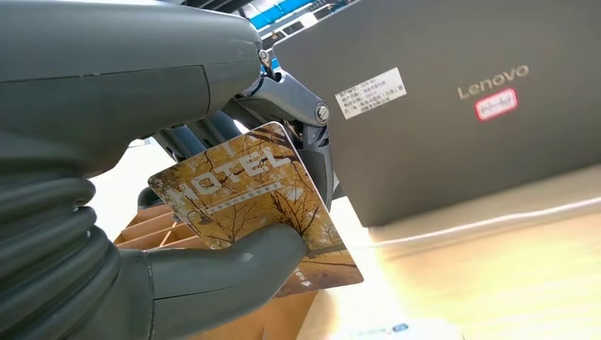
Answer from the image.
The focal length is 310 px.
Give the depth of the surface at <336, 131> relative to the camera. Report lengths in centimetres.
33.9 centimetres
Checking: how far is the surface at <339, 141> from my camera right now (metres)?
0.345 metres
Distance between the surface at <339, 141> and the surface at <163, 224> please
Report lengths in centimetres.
21.4 centimetres
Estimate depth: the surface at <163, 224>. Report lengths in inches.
13.1 inches
